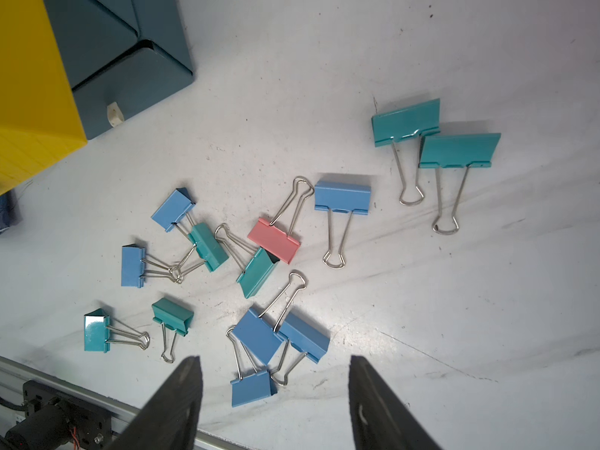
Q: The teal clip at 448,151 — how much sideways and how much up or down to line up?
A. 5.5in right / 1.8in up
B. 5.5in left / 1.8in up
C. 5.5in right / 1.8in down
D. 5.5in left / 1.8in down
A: A
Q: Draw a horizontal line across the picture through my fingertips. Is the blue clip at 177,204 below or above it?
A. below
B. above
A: B
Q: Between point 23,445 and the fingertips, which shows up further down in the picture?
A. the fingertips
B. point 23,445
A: B
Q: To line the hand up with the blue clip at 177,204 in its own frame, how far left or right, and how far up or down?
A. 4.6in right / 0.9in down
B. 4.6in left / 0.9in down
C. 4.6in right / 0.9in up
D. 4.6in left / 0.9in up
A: B
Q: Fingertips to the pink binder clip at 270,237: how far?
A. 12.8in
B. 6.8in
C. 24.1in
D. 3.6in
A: B
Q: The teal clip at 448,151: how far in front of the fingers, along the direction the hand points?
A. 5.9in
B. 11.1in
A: A
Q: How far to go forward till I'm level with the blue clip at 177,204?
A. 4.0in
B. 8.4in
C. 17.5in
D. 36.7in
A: B
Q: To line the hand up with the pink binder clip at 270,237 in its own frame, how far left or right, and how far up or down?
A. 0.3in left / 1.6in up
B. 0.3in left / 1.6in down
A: B
